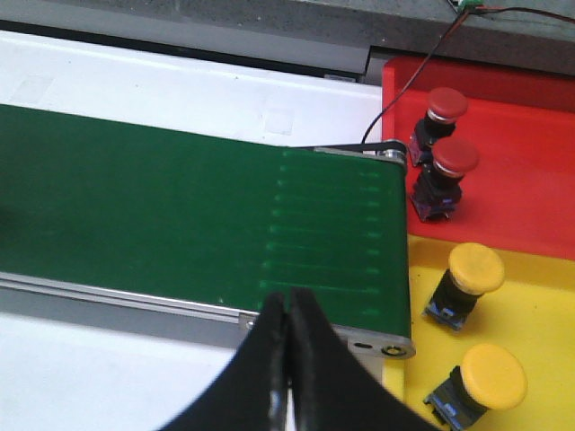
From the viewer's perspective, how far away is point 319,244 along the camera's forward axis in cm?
31.5

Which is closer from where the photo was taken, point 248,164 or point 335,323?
point 335,323

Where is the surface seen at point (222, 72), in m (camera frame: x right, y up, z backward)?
(-0.076, 0.161, -0.539)

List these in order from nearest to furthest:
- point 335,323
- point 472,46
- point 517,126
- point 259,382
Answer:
point 259,382, point 335,323, point 472,46, point 517,126

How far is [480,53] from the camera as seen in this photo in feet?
1.56

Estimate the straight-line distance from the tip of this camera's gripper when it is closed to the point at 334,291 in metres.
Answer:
0.18

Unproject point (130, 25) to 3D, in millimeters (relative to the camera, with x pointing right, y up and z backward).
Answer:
(-185, 216, -536)

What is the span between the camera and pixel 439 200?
0.39 m

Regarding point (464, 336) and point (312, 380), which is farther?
point (464, 336)

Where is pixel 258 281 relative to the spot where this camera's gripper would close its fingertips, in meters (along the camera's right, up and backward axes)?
(-0.021, -0.019, -0.179)

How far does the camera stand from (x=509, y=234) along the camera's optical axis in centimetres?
41.0

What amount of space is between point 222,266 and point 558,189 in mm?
353

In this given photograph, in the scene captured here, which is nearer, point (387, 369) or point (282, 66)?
point (387, 369)

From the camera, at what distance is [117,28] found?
54.4 cm

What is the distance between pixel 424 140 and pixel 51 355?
1.200 ft

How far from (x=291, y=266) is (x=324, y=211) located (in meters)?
0.05

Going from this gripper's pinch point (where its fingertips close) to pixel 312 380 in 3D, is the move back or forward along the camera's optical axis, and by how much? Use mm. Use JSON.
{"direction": "back", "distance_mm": 44}

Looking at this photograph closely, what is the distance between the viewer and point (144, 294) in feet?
0.94

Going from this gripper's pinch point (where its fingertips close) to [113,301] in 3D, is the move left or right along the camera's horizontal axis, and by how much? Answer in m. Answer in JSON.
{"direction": "left", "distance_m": 0.115}

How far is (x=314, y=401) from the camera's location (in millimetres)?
66

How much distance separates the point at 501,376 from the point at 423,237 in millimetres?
136

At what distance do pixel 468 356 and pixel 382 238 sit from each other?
95mm

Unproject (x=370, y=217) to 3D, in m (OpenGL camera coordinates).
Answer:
(0.064, -0.009, -0.332)

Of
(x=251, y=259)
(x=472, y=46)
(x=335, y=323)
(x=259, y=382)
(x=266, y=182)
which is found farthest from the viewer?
(x=472, y=46)

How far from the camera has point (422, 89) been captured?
0.53 meters

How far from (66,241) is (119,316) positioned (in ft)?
0.25

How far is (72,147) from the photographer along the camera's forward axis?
0.36m
